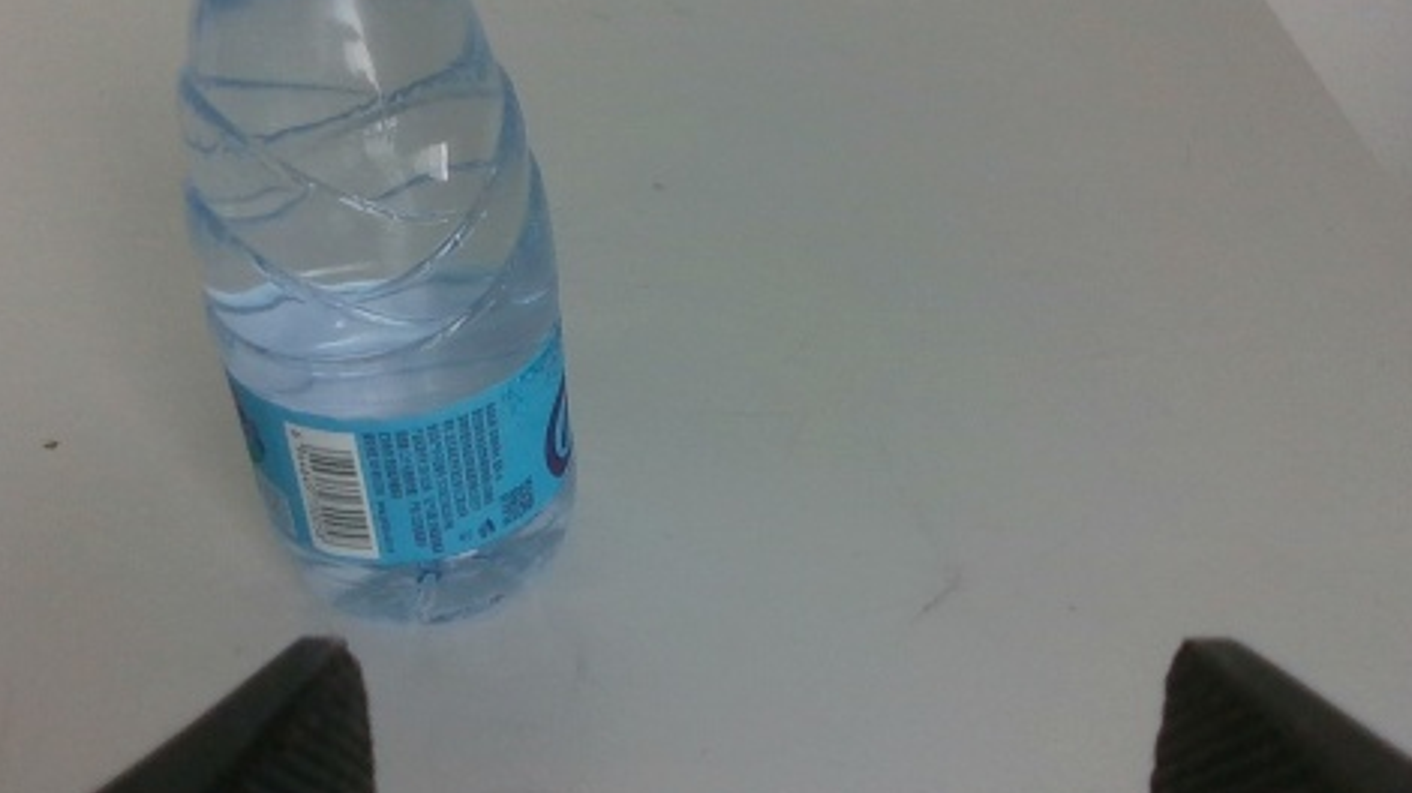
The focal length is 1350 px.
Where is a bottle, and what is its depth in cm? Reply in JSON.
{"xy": [368, 184], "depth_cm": 22.3}
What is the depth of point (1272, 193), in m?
0.424
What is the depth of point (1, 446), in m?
0.329
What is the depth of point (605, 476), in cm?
32.1
